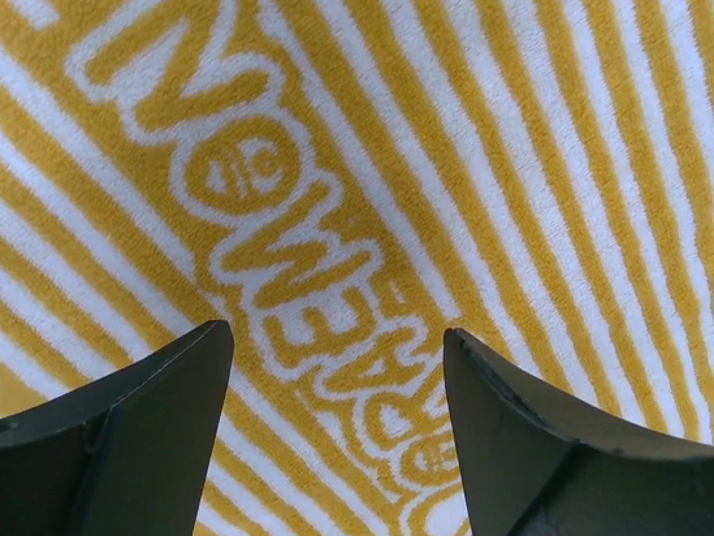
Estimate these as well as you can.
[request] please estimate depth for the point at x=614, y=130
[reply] 176 millimeters
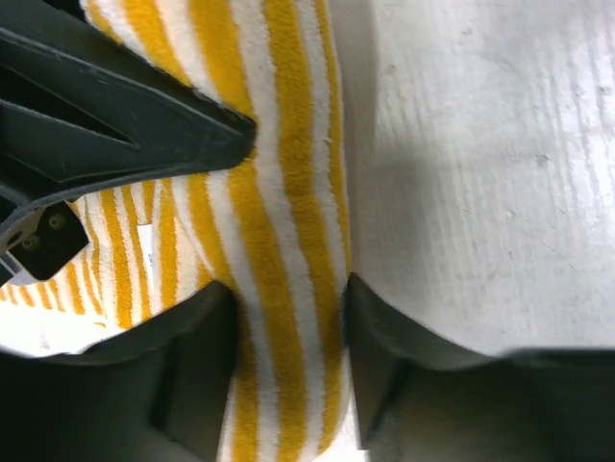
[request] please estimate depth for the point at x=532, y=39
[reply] 116 millimeters
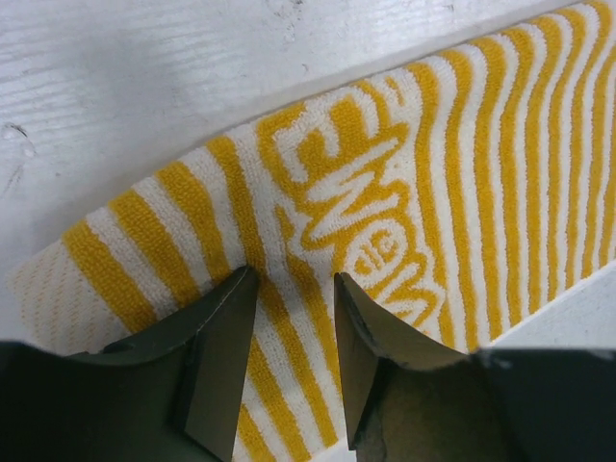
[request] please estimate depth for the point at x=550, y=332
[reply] 261 millimeters
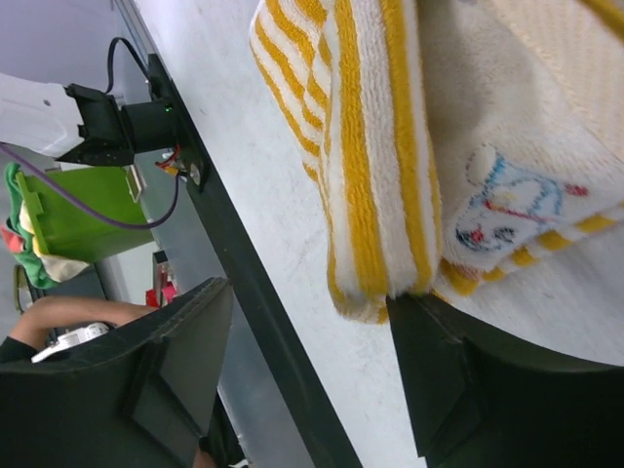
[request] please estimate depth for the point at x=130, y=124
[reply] 471 millimeters
